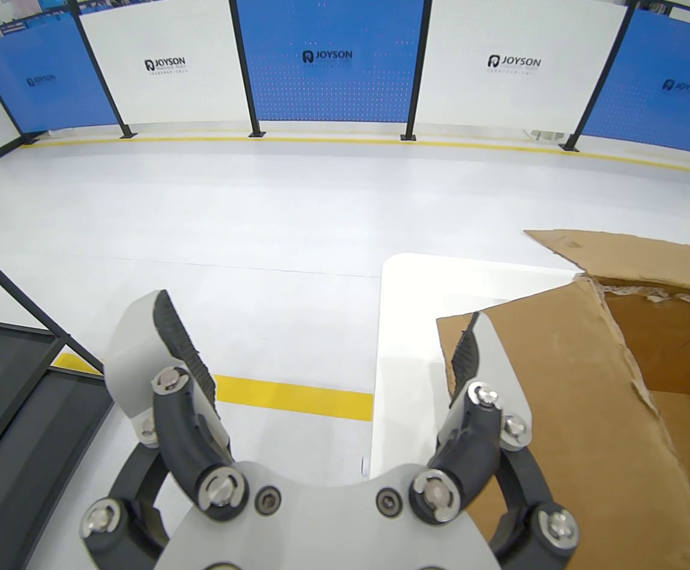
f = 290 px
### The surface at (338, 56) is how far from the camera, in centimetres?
It's about 238 centimetres away.

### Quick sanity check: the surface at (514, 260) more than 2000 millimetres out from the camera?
no

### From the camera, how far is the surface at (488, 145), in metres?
It's roughly 2.71 metres from the lens.

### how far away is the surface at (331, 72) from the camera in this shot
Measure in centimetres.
246 centimetres.

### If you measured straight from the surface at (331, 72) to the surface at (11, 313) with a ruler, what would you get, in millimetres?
It's about 2759 millimetres.

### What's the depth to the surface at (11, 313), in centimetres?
121 centimetres.

